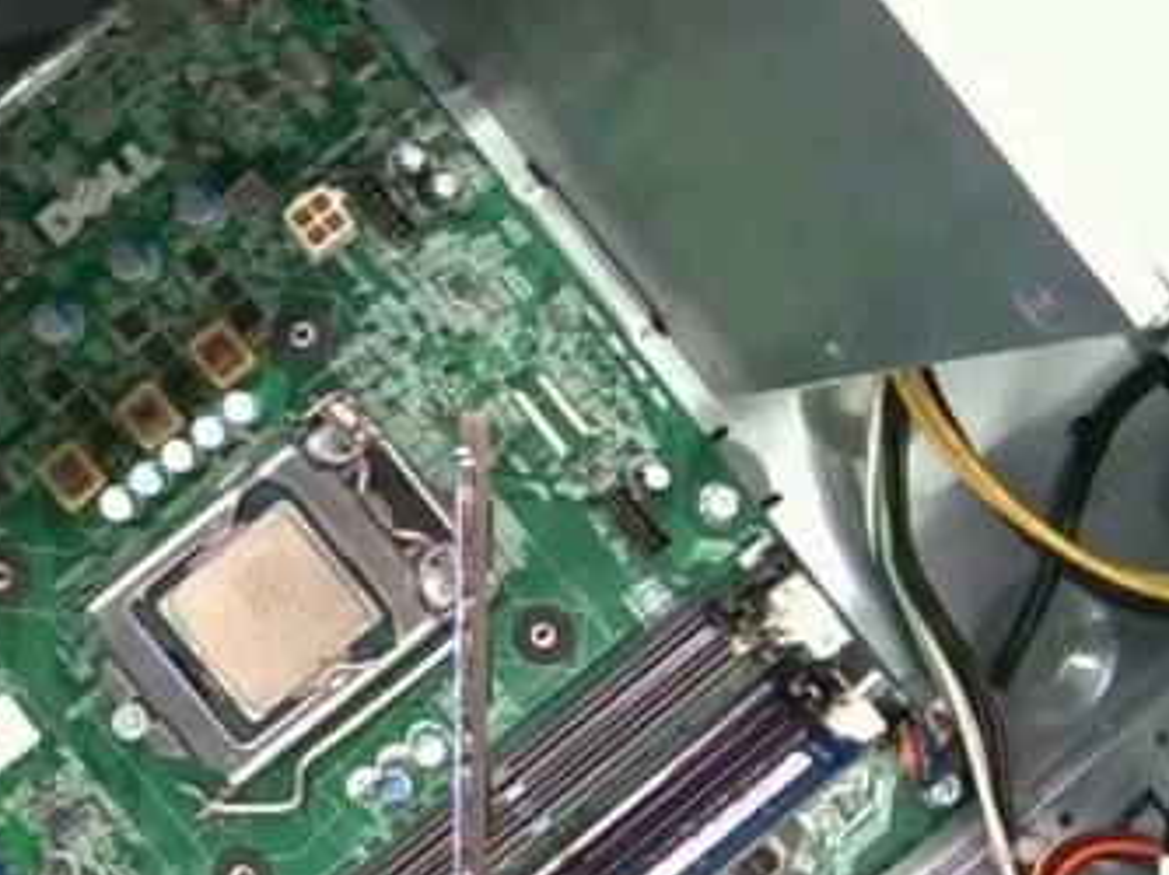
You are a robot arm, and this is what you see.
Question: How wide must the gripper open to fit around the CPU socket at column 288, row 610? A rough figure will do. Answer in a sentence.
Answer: The real width of the CPU socket at column 288, row 610 is roughly 68 mm.

